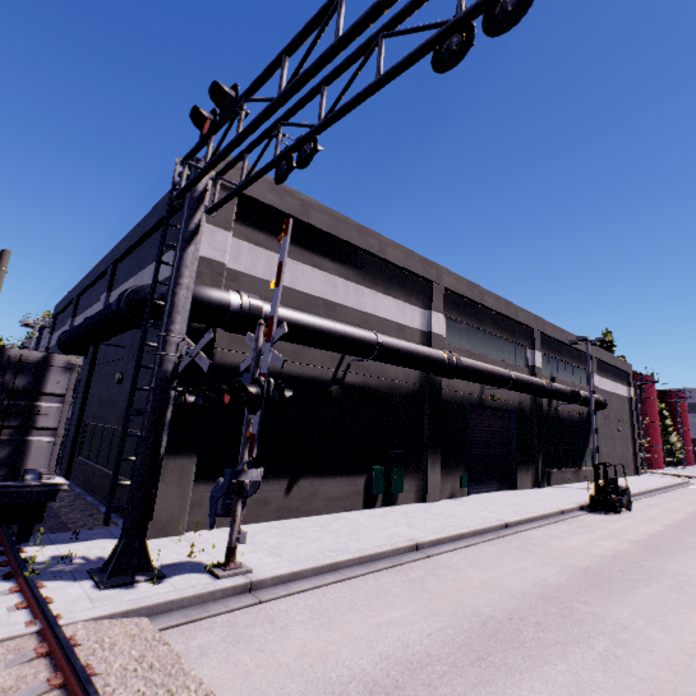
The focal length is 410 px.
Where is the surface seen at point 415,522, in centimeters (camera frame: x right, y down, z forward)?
(229, 576, 1381)

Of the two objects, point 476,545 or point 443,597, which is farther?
point 476,545

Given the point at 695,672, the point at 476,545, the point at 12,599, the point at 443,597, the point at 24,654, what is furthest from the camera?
the point at 476,545

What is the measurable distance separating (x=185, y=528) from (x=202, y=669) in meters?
5.81

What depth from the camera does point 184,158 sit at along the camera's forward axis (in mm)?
9329

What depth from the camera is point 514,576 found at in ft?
32.6

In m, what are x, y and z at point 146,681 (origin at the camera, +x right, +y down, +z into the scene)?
(-2.38, 3.95, 5.26)

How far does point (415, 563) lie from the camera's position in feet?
34.5

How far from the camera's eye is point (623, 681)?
19.2 ft

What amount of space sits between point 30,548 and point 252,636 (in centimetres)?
604

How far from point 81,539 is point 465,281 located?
18.4 m

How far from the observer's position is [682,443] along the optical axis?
59.3 metres

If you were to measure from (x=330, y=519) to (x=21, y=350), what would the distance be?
31.5ft

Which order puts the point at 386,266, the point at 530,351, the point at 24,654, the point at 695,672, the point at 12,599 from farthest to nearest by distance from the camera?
1. the point at 530,351
2. the point at 386,266
3. the point at 12,599
4. the point at 695,672
5. the point at 24,654

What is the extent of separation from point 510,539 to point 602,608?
5153 mm

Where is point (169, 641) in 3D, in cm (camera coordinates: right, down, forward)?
(-262, 432, 648)

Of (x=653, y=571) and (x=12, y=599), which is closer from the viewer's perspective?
(x=12, y=599)

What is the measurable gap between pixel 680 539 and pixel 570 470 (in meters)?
14.4

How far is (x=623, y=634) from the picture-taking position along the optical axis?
7.26 meters

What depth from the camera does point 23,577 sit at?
7.64m

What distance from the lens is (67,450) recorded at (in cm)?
1942

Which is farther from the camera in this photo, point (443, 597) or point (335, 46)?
point (443, 597)

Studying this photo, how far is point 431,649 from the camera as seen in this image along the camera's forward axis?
21.4 ft
